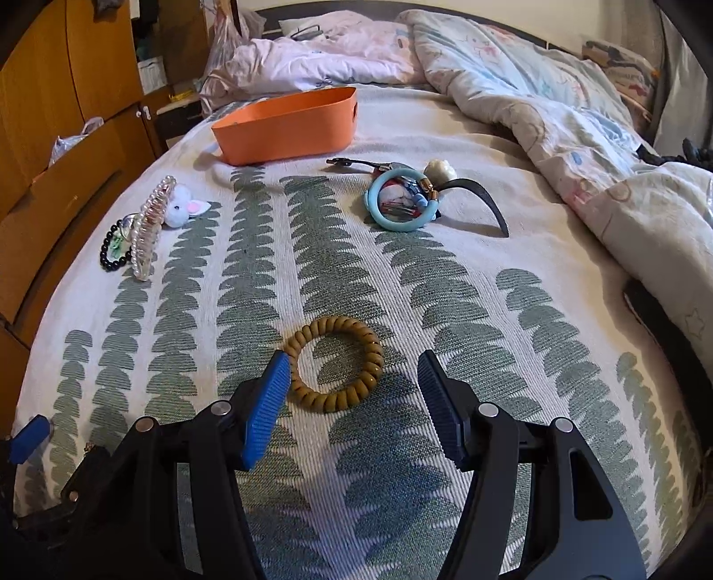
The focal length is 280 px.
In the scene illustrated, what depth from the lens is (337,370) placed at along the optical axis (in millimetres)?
140

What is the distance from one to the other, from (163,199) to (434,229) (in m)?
0.264

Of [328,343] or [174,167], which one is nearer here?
[328,343]

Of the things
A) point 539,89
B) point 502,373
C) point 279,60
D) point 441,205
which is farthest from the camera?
point 539,89

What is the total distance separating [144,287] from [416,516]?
0.264 meters

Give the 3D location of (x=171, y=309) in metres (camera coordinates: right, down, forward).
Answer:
(-0.141, 0.018, 0.181)

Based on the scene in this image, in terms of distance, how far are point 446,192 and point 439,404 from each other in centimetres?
22.3

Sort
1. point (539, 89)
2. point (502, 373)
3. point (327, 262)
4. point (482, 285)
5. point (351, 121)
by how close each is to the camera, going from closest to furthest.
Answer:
point (502, 373) < point (482, 285) < point (327, 262) < point (351, 121) < point (539, 89)

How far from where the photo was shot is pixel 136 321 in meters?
0.177

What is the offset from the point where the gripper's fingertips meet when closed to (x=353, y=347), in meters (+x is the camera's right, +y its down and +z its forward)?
(-0.001, -0.004, 0.017)

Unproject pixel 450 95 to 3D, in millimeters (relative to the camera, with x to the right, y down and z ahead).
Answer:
(244, -472, 532)

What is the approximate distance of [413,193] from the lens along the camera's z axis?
0.735ft

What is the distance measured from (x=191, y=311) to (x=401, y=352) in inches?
5.90

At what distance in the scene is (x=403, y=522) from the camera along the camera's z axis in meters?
0.085

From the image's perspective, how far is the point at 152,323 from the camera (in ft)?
0.577

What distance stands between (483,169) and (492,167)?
0.069 ft

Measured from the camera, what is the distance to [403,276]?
6.72 inches

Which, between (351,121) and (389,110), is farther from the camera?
(389,110)

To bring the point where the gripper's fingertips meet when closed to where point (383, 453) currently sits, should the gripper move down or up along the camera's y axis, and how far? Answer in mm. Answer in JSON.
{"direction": "down", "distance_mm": 38}

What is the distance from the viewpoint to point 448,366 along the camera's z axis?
0.130 meters

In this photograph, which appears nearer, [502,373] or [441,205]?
[502,373]

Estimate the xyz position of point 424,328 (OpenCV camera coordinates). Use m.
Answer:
(0.039, 0.023, 0.146)

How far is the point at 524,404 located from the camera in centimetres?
11.6

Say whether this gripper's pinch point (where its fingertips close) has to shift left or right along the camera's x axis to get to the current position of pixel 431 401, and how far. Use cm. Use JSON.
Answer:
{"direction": "right", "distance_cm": 2.9}

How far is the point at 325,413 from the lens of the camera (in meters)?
0.126

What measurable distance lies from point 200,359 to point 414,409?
132 mm

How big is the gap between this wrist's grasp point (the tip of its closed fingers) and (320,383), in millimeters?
24
